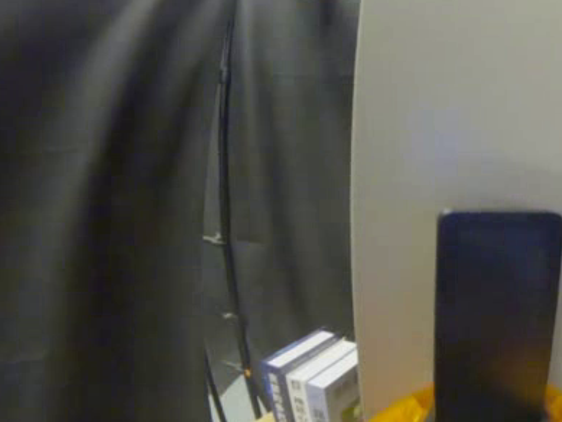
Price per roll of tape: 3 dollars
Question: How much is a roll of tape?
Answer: A roll of tape costs 3 dollars.

Question: the depth at the dark upright slab at (497,362), in meters?
Answer: Close to 0.106 metres.

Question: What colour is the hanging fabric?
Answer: Dark grey or black

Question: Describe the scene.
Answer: Dark fabric hangs across the left and middle of the view, with a thin black pole or cable running down it. On the right is a large pale panel with a dark upright slab in front of it and something orange at the bottom. A few books or book-like boxes sit near the bottom centre.

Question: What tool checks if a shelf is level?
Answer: A spirit level

